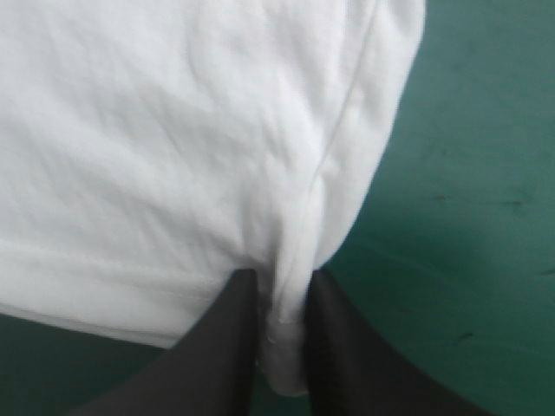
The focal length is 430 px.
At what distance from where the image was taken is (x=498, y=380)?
0.373ft

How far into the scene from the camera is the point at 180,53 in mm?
101

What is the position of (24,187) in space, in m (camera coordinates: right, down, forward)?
(-0.062, 0.000, 0.107)

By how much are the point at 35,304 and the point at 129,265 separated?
2.7 cm

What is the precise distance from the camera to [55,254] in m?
0.111

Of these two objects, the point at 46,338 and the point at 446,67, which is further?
the point at 46,338

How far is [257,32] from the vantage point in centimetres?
10.0

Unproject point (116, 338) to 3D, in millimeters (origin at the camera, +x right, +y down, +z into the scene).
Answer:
(-44, 41, 117)

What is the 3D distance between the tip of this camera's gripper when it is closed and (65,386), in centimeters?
6.8

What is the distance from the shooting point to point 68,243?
0.366 ft

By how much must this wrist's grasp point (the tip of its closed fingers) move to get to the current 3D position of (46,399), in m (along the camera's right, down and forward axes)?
(-0.069, 0.030, 0.004)

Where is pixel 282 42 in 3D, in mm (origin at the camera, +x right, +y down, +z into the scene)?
(1, -34, 101)

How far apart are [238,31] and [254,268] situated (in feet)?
0.193

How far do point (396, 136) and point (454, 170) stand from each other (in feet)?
0.052

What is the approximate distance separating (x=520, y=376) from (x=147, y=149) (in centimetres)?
11.3

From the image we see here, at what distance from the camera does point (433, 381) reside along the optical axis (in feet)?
0.229

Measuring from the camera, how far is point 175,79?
102 mm

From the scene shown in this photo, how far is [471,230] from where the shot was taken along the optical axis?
104mm

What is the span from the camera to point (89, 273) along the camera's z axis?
112mm

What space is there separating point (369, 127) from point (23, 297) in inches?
3.88

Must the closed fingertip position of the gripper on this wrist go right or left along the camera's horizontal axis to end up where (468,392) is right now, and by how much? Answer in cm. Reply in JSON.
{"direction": "right", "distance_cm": 5.1}

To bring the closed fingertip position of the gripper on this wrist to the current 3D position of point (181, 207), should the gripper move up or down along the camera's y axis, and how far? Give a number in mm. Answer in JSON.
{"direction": "up", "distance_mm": 27}

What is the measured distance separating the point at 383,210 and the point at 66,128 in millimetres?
80
